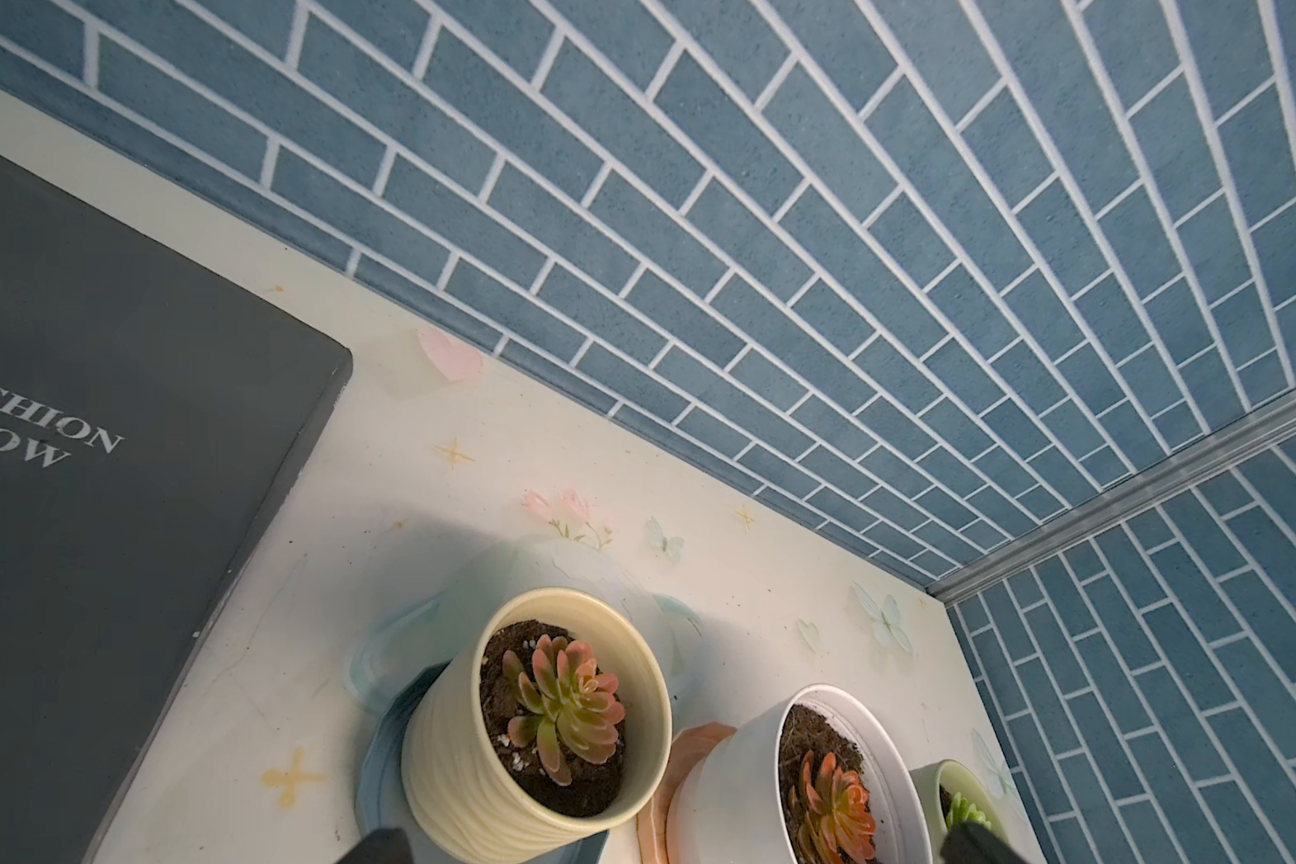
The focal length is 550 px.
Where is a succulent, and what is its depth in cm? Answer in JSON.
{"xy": [569, 696], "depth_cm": 25.6}
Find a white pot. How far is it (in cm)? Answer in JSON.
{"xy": [475, 812], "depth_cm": 23.0}
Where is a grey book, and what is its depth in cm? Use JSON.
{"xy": [118, 399], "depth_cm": 25.6}
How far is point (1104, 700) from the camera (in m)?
0.733
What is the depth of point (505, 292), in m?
0.478
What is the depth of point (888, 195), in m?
0.431
